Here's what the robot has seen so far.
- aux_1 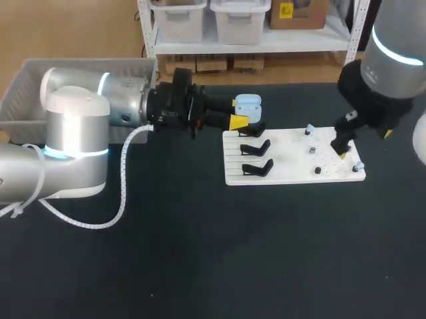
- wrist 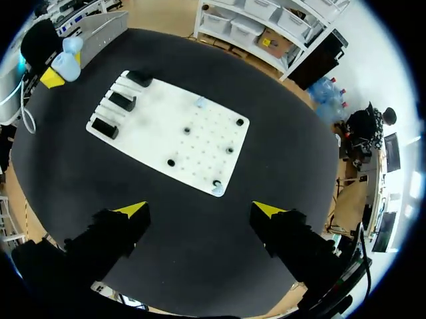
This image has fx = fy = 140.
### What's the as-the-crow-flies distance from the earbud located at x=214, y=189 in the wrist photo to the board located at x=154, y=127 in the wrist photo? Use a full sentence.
A string stretched from the earbud located at x=214, y=189 in the wrist photo to the board located at x=154, y=127 in the wrist photo would measure 14.8 centimetres.

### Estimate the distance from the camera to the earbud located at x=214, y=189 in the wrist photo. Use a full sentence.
The earbud located at x=214, y=189 in the wrist photo is at a depth of 22.8 centimetres.

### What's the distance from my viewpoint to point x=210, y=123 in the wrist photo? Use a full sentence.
The range from the camera to point x=210, y=123 in the wrist photo is 24.9 centimetres.

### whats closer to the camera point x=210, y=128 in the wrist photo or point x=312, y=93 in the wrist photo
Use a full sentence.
Comparing point x=210, y=128 in the wrist photo and point x=312, y=93 in the wrist photo, the smaller distance from the camera belongs to point x=210, y=128 in the wrist photo.

